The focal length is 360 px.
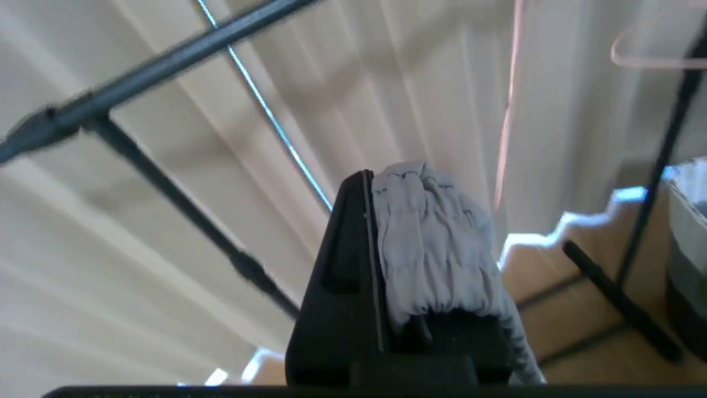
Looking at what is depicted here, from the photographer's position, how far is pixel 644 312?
983mm

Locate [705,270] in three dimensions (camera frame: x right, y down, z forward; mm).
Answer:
(693, 141, 699)

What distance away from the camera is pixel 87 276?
821 millimetres

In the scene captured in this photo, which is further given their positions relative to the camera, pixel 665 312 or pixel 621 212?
pixel 621 212

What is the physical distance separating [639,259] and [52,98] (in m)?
1.466

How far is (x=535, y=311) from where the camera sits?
1.100m

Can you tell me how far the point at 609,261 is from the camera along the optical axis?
1.102 meters

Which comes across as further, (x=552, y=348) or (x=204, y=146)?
(x=552, y=348)

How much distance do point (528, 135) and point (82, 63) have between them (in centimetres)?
90.5

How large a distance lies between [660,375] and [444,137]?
2.687 ft

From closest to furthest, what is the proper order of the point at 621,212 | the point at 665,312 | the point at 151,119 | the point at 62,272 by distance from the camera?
the point at 151,119 < the point at 62,272 < the point at 665,312 < the point at 621,212

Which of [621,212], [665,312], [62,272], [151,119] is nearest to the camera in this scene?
[151,119]

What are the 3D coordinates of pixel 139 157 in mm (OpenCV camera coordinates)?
(-213, -41, 369)

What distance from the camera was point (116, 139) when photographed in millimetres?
347

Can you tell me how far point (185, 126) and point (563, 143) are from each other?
880 millimetres

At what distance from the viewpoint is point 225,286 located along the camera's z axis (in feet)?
3.170

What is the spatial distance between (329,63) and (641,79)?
72.3cm

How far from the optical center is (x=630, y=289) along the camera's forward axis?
3.411 ft

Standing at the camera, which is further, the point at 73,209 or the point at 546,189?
the point at 546,189

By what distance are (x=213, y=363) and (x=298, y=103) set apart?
989 mm

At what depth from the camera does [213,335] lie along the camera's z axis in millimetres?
1149

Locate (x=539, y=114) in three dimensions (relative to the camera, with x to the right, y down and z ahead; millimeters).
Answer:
(444, -195, 839)

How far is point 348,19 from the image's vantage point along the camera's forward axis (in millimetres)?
593
